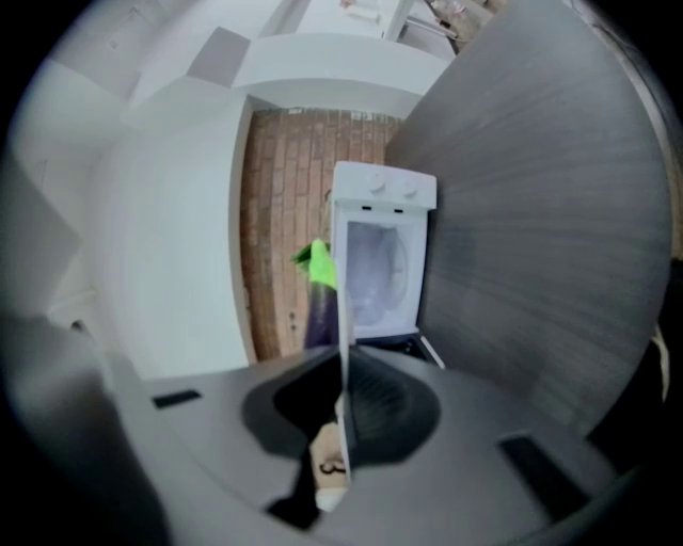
(1) Can you tell how far the spot at column 226, row 293 is from the camera?
Options: 14 inches | 39 inches | 23 inches | 8 inches
Solution: 23 inches
(2) What's the as-the-crow-flies distance from the spot at column 226, row 293 to the spot at column 393, row 258?
Options: 26 inches | 53 inches | 7 inches | 13 inches
Solution: 26 inches
(3) Which one is less deep in the scene, the spot at column 403, row 272 or the spot at column 371, row 271?
Options: the spot at column 403, row 272 | the spot at column 371, row 271
Solution: the spot at column 403, row 272
(4) Camera-to-spot at column 321, row 202 range?
Options: 27 inches | 42 inches
Solution: 27 inches
(5) How much distance lies between the spot at column 313, row 224 and the spot at column 321, row 202, point to point?
Options: 4 inches | 8 inches
Solution: 4 inches
(6) How far is the spot at column 442, row 207 from where the picture was taken?
Options: 25 inches | 13 inches
Solution: 13 inches
(7) From this vantage point, how far off is the spot at column 313, row 224?
Options: 12 inches | 27 inches | 18 inches
Solution: 27 inches
(8) Kindly provide the distance between the spot at column 442, row 207 and the spot at column 371, row 271.
Options: 14 inches | 6 inches
Solution: 14 inches
